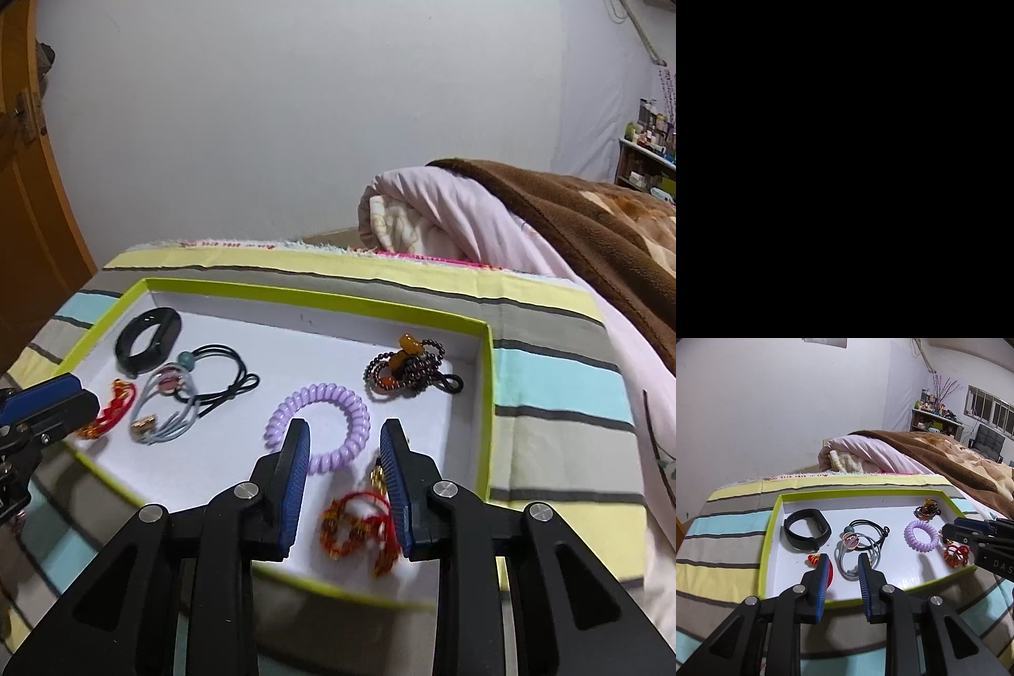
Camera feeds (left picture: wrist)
Say how much deeper the surface at 259,194 sits than the surface at 227,301. Answer in mm. Roughly is fine.
Answer: 858
Say how much deeper the surface at 122,356 sits than the surface at 148,562. Answer in mm. Roughly is fine.
Answer: 150
What's the camera depth reading for the surface at 358,433 in mm? Roughly is fine.
Answer: 157
I'm trying to tell which is farther from the camera, the surface at 314,258 or the surface at 456,398.
Answer: surface at 314,258
I'd like to know the distance between the surface at 122,356 and the surface at 148,562. Answer in mm. Roughly is fine.
Answer: 194
